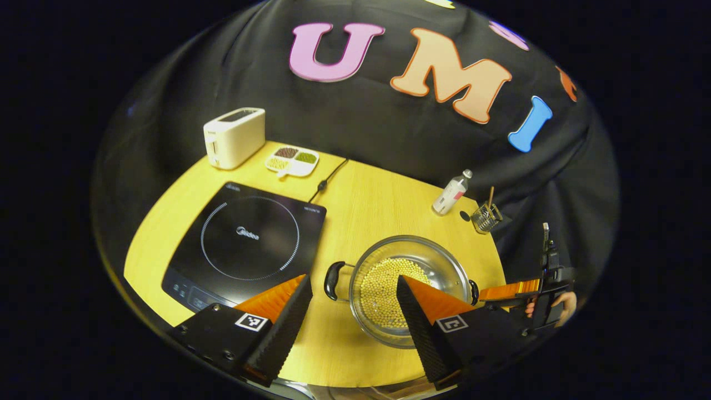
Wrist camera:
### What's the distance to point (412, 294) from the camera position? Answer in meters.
It's about 0.106 meters away.

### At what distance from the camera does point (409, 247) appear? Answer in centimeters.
Point (409, 247) sits about 35.6 centimeters away.

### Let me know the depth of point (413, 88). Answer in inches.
Its depth is about 15.2 inches.

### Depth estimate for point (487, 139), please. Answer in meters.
It's 0.464 meters away.

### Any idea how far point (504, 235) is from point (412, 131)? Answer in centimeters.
My estimate is 83.6 centimeters.

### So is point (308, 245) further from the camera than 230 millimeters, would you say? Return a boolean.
true

